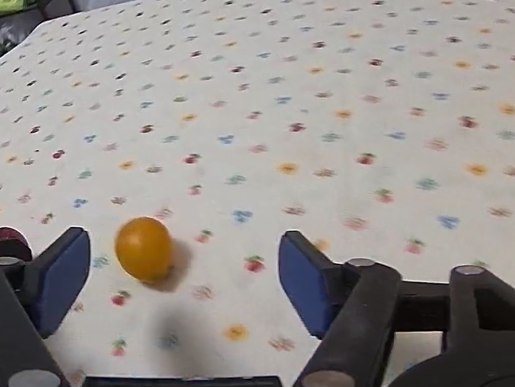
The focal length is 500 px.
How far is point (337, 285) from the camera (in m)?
0.094
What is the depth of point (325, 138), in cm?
24.5
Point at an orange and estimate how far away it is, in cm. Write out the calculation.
Location: (143, 250)
Endpoints: (143, 217), (143, 282)
Span in pixels = 282 - 217 = 65 px
Real span ≈ 2.7 cm
Distance from the camera = focal length * real span / span in pixels = 500 * 2.7 / 65 = 20.8 cm
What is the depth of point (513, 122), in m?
0.209
